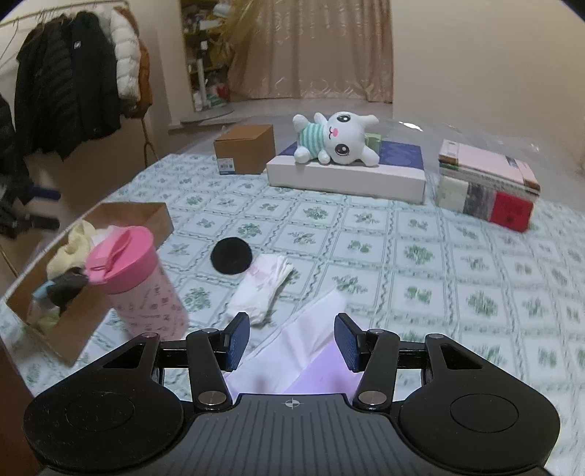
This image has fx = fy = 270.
Q1. How far into the scene is the point at (268, 214), counting from the camera (millimetres)?
A1. 539 mm

Q2. What's the z-distance of the point at (498, 315) from the camera (millimetres)?
A2. 291 mm

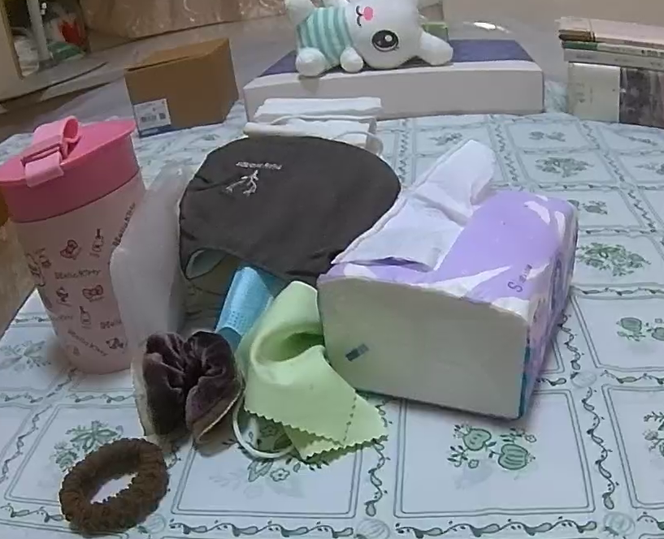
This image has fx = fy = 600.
Q3. How far into the scene is the point at (431, 92), counting from the camera (millimetres)?
A3. 693 mm

Q4. What's the z-distance of the point at (324, 442) from the camera (millimetres)?
A4. 265 mm

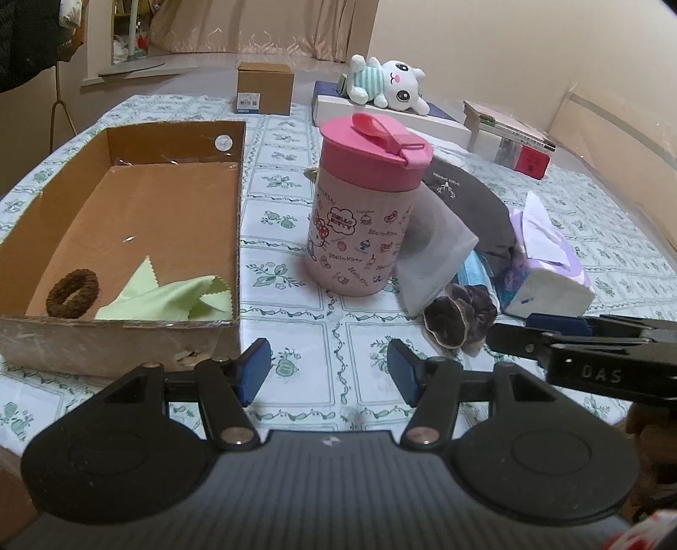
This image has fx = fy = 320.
Q5. How far into the scene is the point at (424, 326), counting from the camera (millimetres)?
A5. 270 mm

Q6. What's the z-distance of the point at (528, 34) from the camera (millimetres)?
A6. 1106 mm

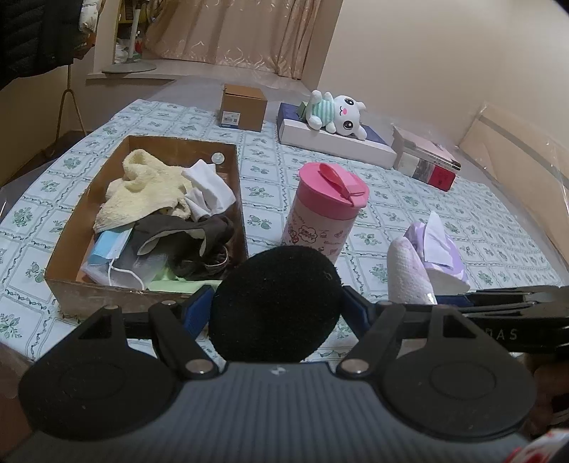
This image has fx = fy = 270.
Q7. How far into the scene is the point at (340, 77), counting from the camera (millimetres)?
A7. 1378 mm

Q8. What's the z-distance of the point at (172, 111) from the camera (millimetres)?
A8. 732 mm

